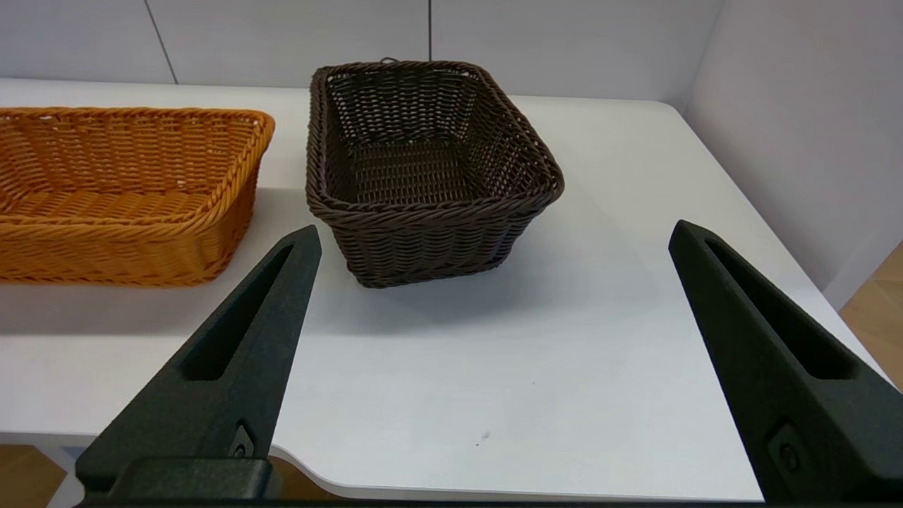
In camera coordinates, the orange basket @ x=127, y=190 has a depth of 47.7 cm.
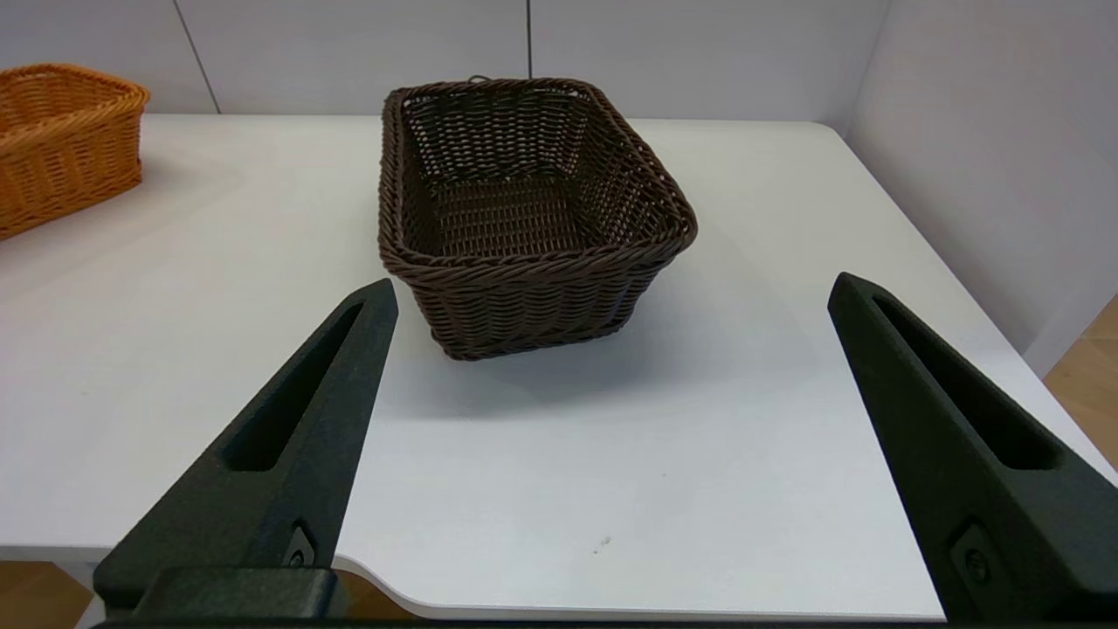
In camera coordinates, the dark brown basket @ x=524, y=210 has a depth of 53.7 cm.
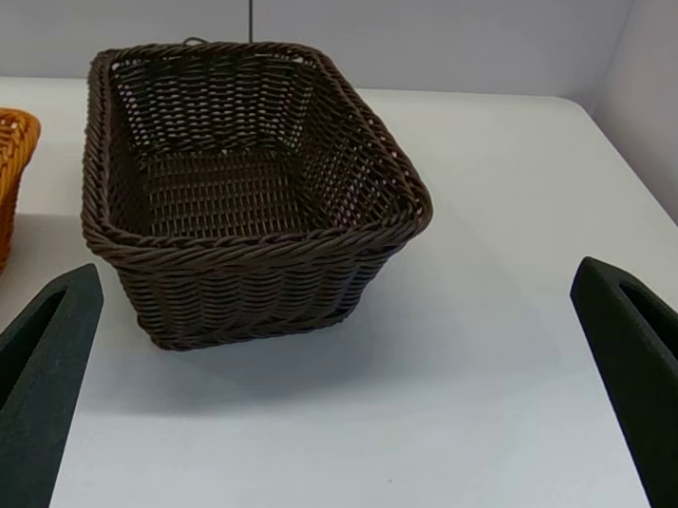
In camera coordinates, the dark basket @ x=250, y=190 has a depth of 53.2 cm.
